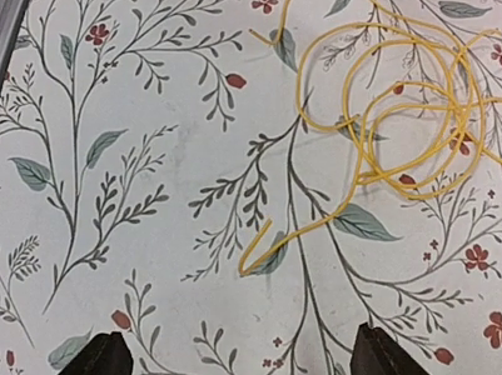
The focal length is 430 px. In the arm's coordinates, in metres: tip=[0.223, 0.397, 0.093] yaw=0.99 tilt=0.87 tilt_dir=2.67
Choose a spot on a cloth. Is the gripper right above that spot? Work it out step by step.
Cloth: pixel (150, 143)
Spot straight below the gripper: (264, 335)
Offset right in the picture ~ -0.053 m
Offset up in the picture ~ 0.096 m
Picture right, in the arm's axes = (cos(yaw), sin(yaw)) = (cos(0.99), sin(0.99)) = (0.549, 0.836)
Picture up, in the arm's axes = (-sin(yaw), cos(yaw)) = (-0.836, 0.549)
Move = offset right * picture right + offset up * picture up = -0.053 * (0.549, 0.836) + 0.096 * (-0.836, 0.549) = (-0.109, 0.008) m
Goal = tip + move = (0.223, 0.397) + (-0.109, 0.008) = (0.114, 0.405) m
Distance to move = sqrt((-0.109)**2 + 0.008**2) = 0.109 m
Lined up (within 0.02 m)? 0.109 >= 0.02, so no
